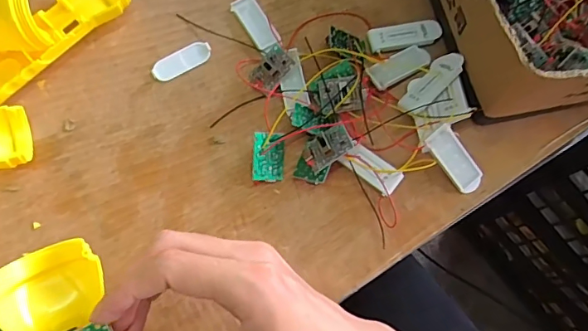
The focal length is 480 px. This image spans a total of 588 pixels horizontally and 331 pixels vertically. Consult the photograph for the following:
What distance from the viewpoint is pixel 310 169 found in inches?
13.68

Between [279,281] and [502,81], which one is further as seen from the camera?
[502,81]

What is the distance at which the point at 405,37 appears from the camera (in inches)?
15.36

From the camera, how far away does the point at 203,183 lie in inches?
14.05

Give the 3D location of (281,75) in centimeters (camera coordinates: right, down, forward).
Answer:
(-1.0, -7.1, 37.2)

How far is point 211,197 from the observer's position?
0.354 m

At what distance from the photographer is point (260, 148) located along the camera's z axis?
350mm

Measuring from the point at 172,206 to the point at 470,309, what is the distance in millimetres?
872

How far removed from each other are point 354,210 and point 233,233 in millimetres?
91

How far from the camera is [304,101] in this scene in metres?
0.372

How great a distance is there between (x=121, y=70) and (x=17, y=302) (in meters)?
0.211

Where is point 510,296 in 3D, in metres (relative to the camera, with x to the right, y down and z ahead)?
(0.478, 0.290, 1.092)

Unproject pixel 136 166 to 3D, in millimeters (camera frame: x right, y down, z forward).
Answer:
(-121, 1, 359)

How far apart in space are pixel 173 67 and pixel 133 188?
4.05 inches

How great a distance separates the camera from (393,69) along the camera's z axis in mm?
382

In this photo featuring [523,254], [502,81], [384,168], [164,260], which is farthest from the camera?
[523,254]

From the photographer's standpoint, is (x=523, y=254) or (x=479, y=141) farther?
(x=523, y=254)

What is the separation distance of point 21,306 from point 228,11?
0.273 m

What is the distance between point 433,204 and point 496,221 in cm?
70.0

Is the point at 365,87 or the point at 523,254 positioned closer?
the point at 365,87

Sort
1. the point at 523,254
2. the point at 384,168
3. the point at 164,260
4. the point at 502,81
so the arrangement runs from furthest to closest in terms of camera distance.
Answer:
the point at 523,254, the point at 384,168, the point at 502,81, the point at 164,260

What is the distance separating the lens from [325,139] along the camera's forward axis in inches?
13.43

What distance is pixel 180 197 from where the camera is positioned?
35.3cm
